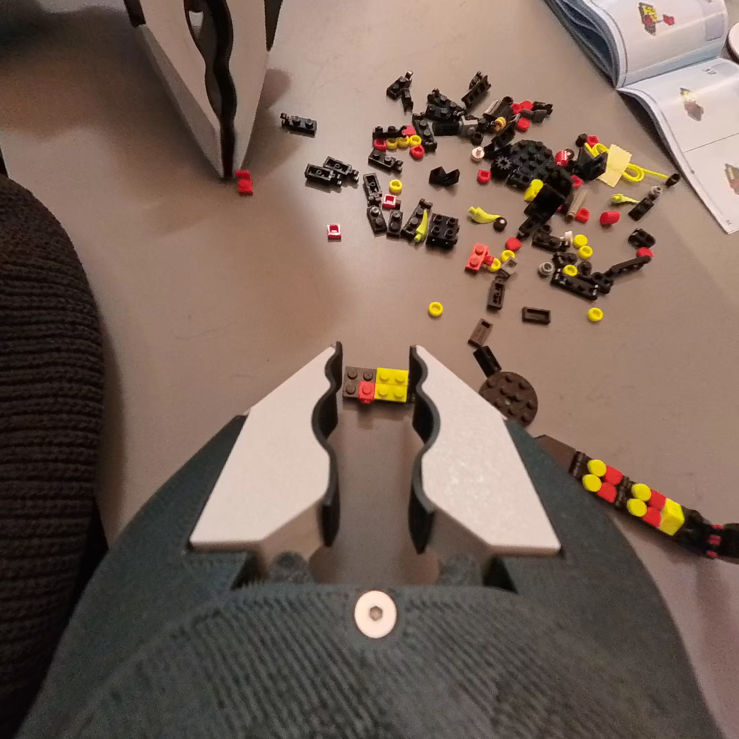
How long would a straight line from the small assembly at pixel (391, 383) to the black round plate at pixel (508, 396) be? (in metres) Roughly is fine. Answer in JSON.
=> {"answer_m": 0.06}
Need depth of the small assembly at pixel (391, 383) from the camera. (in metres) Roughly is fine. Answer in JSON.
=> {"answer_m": 0.17}
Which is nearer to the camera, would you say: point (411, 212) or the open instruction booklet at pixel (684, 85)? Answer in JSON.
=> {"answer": "point (411, 212)"}
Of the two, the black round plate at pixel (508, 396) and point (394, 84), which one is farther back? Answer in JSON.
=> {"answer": "point (394, 84)"}
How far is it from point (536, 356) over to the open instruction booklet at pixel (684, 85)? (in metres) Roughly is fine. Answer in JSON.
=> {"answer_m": 0.25}
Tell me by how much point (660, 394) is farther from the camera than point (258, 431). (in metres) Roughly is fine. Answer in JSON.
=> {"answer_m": 0.10}
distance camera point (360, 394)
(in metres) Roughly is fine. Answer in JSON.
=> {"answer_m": 0.17}
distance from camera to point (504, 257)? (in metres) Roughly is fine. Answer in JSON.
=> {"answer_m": 0.20}
